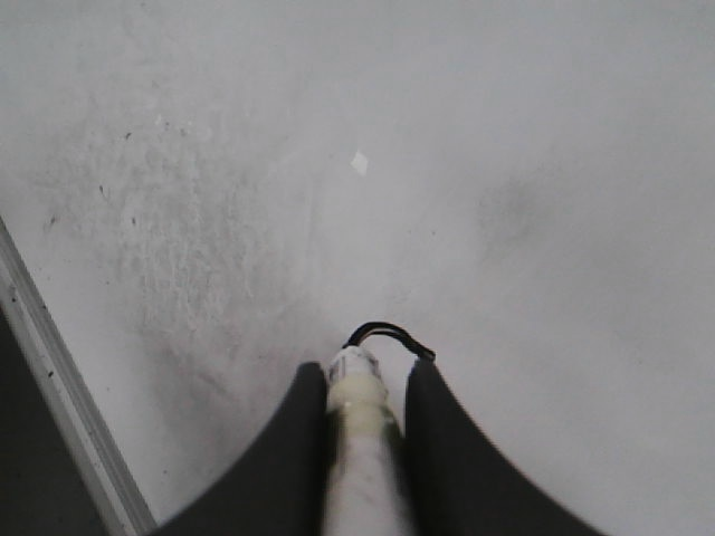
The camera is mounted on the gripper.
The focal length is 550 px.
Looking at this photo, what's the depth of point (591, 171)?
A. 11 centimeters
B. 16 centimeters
B. 16 centimeters
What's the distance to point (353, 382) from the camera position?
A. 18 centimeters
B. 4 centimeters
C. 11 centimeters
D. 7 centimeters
C. 11 centimeters
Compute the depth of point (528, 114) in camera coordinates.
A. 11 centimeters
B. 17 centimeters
B. 17 centimeters
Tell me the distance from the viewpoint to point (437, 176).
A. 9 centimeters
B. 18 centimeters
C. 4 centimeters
B. 18 centimeters
